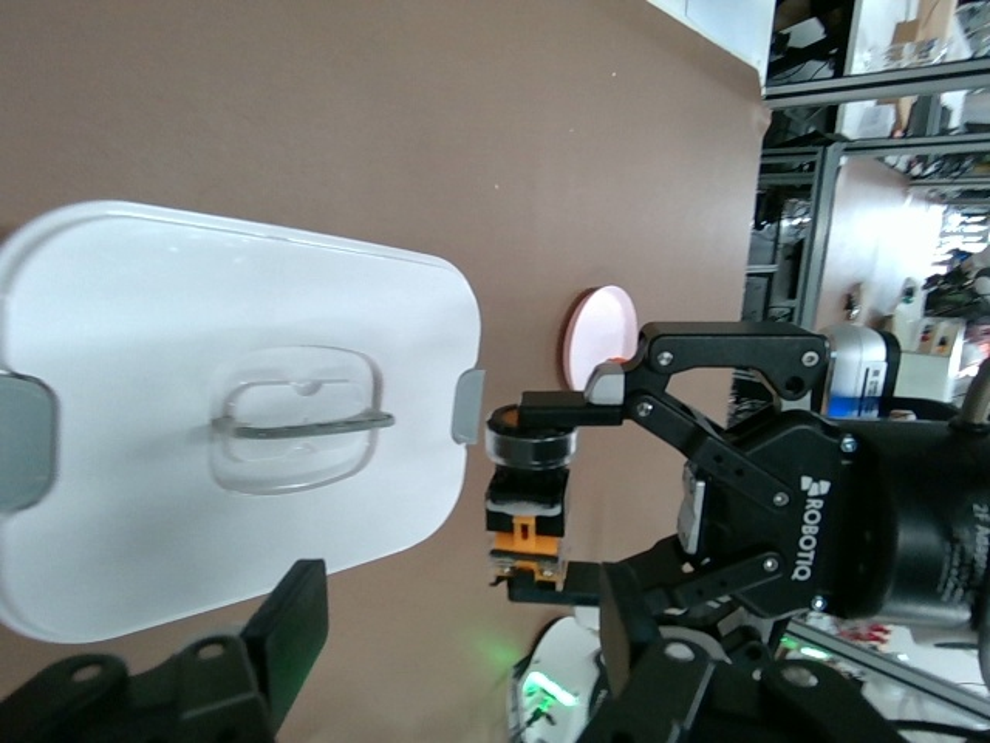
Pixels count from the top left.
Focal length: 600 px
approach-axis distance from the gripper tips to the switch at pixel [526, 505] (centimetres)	4.5
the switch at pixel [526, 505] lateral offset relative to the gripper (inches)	0.8 to the right
